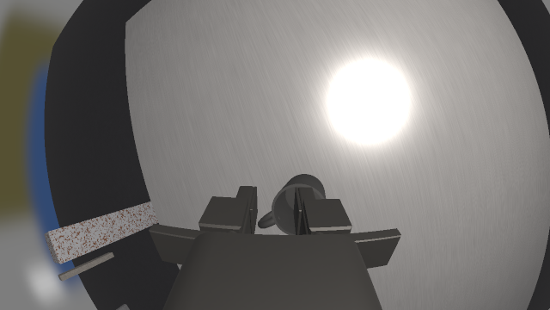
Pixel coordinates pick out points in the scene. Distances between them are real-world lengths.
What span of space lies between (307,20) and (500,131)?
45.1cm

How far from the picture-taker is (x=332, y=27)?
295mm

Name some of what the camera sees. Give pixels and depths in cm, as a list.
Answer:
- mug [286, 204]: 30.7 cm

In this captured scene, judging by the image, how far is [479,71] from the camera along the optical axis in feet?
0.76

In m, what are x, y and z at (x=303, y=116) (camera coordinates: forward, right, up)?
(0.311, 0.045, 0.060)

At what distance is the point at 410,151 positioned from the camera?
0.28 meters

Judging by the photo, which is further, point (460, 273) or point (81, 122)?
point (81, 122)

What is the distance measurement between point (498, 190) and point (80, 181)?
324.4 centimetres

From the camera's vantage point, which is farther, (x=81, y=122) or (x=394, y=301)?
(x=81, y=122)

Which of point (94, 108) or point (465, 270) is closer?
point (465, 270)

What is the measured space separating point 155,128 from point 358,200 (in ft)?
1.35

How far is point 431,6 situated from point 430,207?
399mm

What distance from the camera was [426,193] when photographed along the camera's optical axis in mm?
271

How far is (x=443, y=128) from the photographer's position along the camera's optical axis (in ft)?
0.85

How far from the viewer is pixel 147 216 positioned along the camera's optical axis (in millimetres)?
1272

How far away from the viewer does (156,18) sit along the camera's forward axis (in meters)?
0.38

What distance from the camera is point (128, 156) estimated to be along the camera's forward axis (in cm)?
142.9

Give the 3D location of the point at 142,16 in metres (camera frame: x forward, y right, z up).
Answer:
(0.390, -0.373, 0.388)
